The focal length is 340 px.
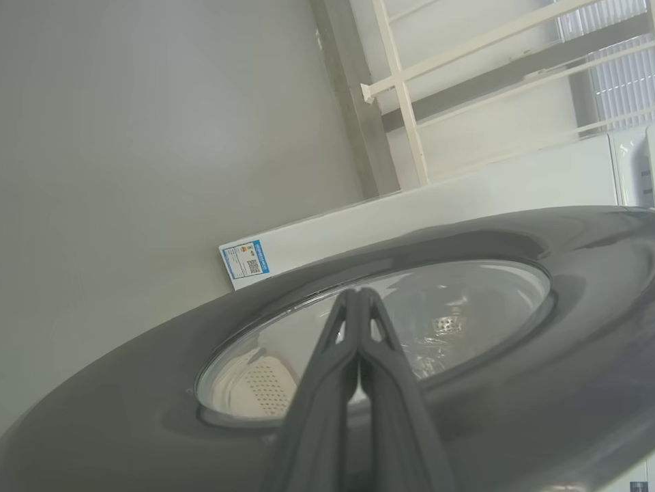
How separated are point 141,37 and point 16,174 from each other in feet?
1.114

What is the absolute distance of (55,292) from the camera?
1.561ft

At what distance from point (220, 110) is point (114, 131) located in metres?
0.234

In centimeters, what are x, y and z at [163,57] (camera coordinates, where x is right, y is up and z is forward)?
(-31.5, 36.4, 66.0)

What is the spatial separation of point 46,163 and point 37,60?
0.158 metres

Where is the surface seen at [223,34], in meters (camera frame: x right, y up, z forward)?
(-0.243, 0.496, 0.790)

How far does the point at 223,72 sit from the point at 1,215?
1.674 feet

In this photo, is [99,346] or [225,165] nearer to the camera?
[99,346]

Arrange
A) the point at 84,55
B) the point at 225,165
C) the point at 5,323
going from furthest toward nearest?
the point at 225,165
the point at 84,55
the point at 5,323

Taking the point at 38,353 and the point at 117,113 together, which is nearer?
the point at 38,353

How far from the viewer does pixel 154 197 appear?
606 mm

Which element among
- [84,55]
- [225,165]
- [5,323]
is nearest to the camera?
[5,323]

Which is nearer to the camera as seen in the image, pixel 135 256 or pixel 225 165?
pixel 135 256

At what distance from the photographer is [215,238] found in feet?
2.227

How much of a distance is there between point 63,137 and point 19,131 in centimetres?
5.1

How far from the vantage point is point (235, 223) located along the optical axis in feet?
2.363

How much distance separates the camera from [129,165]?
0.580 meters

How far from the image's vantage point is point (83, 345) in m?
0.488

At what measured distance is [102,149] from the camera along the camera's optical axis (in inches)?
21.74

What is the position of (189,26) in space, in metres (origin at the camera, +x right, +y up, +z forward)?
(-0.293, 0.468, 0.720)

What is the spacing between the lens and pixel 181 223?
25.03 inches

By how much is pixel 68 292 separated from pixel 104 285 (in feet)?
0.143

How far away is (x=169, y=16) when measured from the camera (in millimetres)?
686
